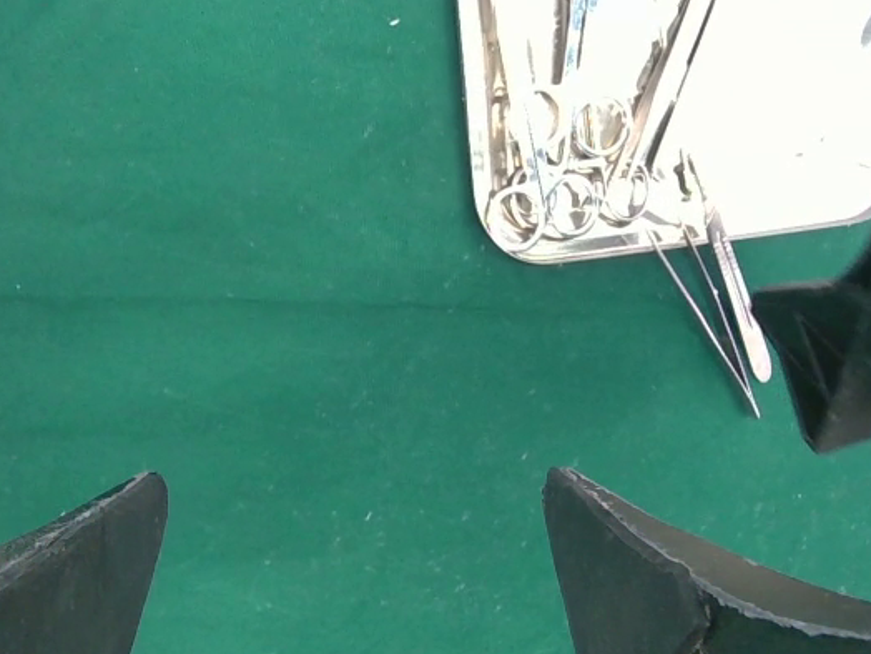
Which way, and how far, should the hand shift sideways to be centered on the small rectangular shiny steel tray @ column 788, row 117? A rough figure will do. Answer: right by 21 cm
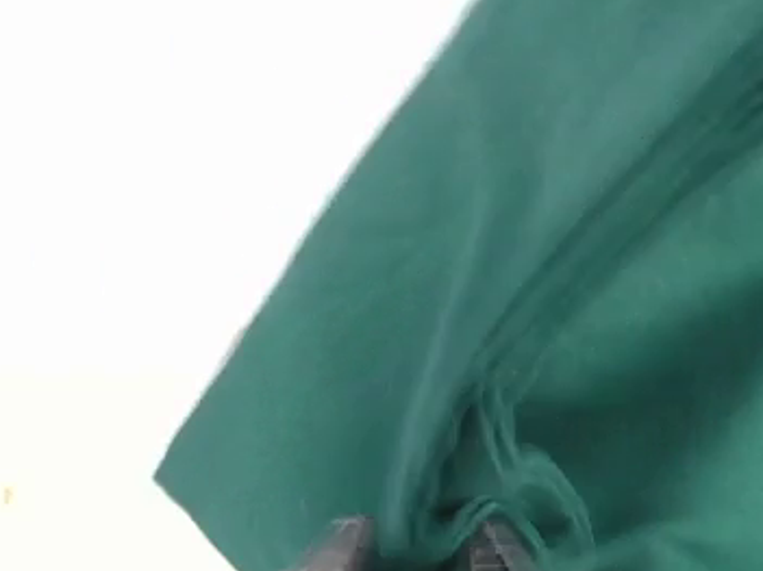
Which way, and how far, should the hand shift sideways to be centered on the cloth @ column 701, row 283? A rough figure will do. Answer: right by 8 cm
